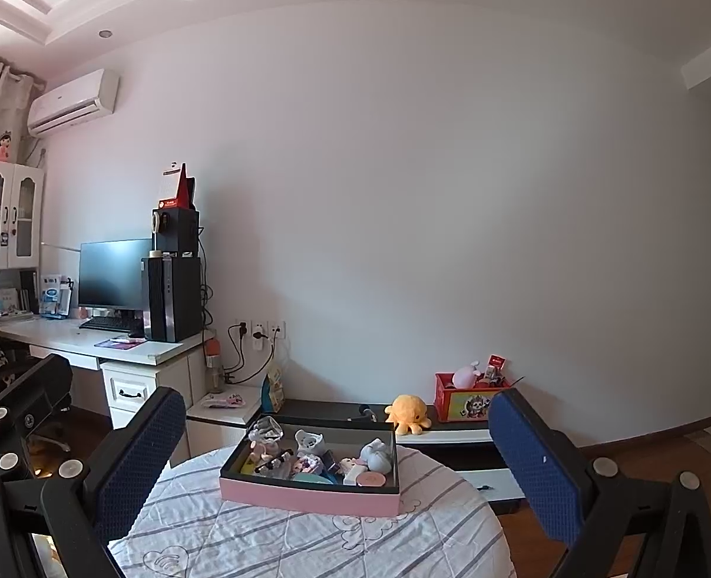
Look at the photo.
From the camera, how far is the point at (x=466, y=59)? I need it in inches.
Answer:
62.0 inches from the camera.
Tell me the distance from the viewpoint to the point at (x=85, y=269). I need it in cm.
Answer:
Its depth is about 157.3 centimetres.
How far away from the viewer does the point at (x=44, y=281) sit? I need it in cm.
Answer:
The point at (x=44, y=281) sits about 174.4 centimetres away.
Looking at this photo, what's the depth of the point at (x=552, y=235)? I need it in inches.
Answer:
I'd say 63.2 inches.
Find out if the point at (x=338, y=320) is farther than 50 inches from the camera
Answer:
Yep
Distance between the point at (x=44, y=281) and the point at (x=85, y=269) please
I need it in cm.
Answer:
Roughly 60.8 centimetres in a straight line.
